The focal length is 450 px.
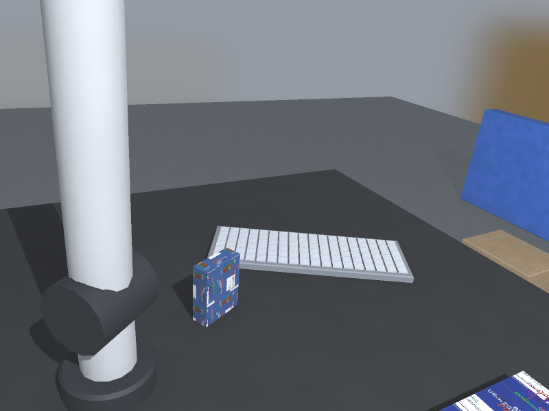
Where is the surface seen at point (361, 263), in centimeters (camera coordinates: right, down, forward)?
(15.5, 10.3, 79.9)

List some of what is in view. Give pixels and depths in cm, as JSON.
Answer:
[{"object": "keyboard", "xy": [314, 254], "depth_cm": 81.2}, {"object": "box", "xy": [215, 286], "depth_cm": 62.5}]

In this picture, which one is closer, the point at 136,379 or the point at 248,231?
the point at 136,379

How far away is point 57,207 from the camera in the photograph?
36.93 inches

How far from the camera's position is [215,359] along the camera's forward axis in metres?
0.583

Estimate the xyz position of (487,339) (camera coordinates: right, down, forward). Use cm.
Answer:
(31.2, 19.7, 66.2)

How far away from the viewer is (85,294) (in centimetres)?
43.0

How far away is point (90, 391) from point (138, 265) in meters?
0.141

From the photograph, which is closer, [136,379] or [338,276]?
[136,379]

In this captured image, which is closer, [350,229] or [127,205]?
[127,205]

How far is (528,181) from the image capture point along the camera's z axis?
258.7cm

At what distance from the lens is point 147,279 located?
19.27 inches

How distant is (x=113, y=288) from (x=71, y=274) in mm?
43

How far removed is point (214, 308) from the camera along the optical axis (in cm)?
63.9

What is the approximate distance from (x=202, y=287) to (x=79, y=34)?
366 millimetres

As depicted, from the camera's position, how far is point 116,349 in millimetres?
481

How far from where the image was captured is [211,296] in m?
0.622

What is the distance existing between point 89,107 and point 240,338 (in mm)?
381
